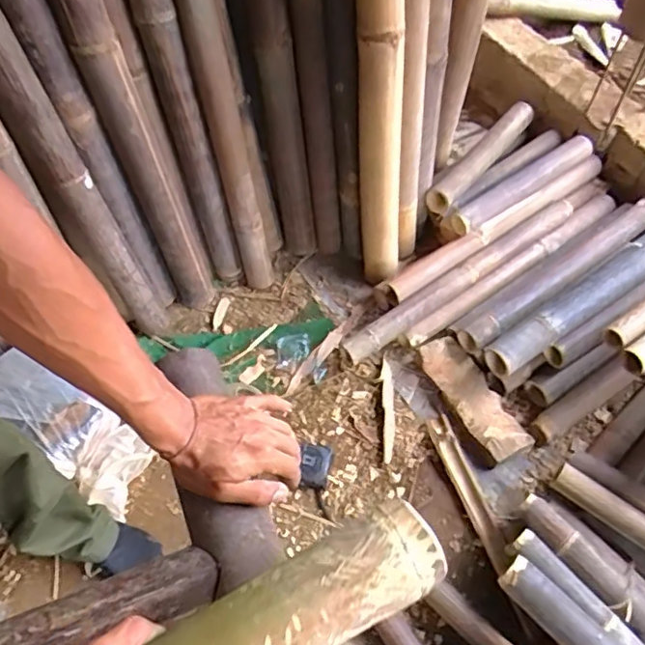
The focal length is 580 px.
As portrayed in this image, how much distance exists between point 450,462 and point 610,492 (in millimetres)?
297

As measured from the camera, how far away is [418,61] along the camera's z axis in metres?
1.114

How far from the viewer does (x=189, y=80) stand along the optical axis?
1.060 metres

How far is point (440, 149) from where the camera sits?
133.5cm

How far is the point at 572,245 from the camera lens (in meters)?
1.354

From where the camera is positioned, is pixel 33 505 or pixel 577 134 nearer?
pixel 33 505

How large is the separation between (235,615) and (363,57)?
92.9cm

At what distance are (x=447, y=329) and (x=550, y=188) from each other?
17.41 inches

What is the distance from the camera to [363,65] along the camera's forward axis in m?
1.050

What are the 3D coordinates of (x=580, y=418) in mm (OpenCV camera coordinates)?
(540, 201, 1184)

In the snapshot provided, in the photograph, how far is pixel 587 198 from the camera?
145.1cm

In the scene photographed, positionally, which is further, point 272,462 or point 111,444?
point 111,444

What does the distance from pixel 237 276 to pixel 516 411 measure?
2.313 ft

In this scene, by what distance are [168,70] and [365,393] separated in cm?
71.3

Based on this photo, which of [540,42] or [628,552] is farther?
[540,42]

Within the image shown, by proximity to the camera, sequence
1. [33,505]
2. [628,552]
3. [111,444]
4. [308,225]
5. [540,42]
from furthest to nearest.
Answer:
1. [540,42]
2. [308,225]
3. [111,444]
4. [628,552]
5. [33,505]

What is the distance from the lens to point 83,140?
3.393ft

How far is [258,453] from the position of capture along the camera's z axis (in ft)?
1.612

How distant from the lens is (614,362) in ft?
3.867

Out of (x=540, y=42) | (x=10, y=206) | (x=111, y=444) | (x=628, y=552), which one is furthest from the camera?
(x=540, y=42)

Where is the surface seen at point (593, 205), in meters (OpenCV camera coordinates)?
(0.676, -0.290, 1.449)

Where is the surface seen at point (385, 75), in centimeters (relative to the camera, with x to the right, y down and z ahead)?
(11.1, -42.6, 103.6)

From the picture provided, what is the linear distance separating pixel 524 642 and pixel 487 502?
0.827 feet
